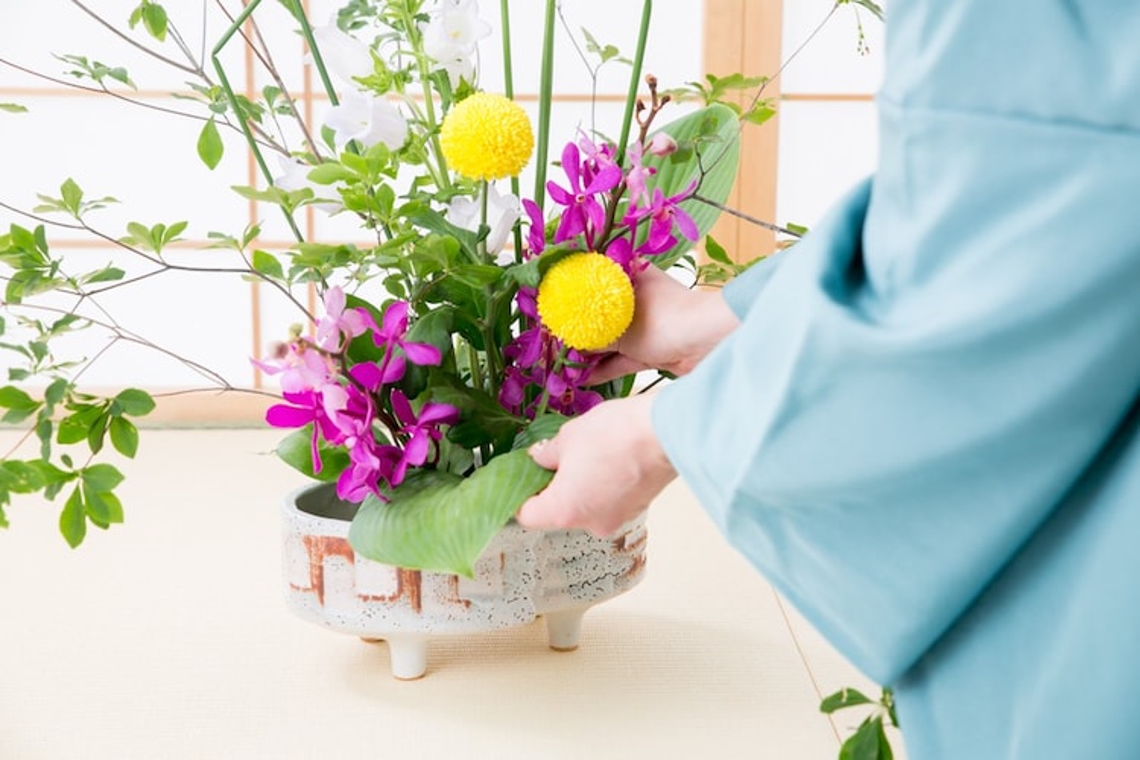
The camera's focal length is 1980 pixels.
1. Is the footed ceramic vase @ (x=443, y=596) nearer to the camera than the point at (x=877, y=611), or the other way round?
the point at (x=877, y=611)
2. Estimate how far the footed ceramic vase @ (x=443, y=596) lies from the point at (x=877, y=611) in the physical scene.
around 513 millimetres
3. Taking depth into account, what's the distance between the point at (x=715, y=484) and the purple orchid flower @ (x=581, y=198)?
around 375 millimetres
